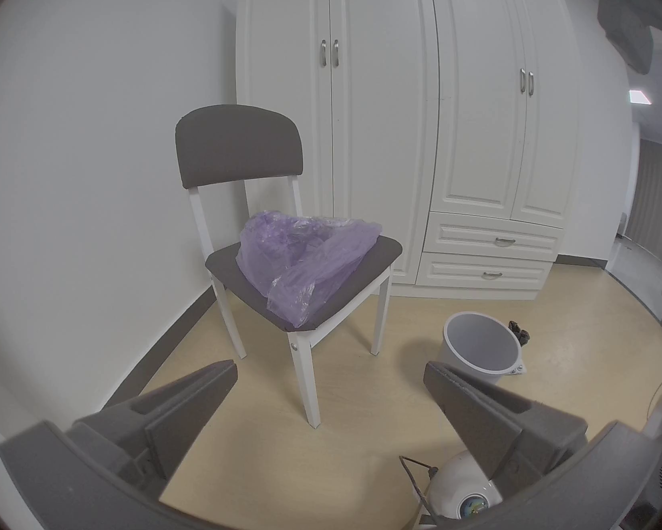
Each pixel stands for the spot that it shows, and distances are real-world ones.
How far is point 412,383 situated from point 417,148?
0.836 meters

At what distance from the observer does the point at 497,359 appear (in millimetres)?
487

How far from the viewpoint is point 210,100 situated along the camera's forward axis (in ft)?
2.465

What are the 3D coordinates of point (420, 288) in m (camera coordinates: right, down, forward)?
(0.445, 0.118, 0.985)

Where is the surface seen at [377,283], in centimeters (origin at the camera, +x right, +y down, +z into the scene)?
(10.5, 4.3, 46.9)

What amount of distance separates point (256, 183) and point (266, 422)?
89.4cm

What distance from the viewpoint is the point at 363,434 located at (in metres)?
0.469

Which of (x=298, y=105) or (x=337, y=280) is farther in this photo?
(x=298, y=105)

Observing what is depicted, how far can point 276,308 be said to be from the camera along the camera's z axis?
25.9cm

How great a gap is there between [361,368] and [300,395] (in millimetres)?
226

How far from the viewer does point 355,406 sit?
54.6 cm

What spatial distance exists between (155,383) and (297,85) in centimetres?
122.9

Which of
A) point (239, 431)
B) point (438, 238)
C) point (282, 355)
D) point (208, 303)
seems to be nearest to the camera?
point (239, 431)

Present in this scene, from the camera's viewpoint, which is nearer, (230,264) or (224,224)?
(230,264)

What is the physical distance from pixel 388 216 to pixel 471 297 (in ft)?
2.114

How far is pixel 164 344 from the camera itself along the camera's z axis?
0.653m

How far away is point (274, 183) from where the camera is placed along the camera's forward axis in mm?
831

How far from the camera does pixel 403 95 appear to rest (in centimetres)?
59.5

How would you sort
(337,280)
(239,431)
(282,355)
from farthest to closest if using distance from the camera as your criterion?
(282,355), (239,431), (337,280)

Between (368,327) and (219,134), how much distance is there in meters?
0.840

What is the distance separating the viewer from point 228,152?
443mm

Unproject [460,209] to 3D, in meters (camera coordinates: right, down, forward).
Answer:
(0.538, -0.230, 0.760)

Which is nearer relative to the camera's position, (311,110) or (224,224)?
(311,110)
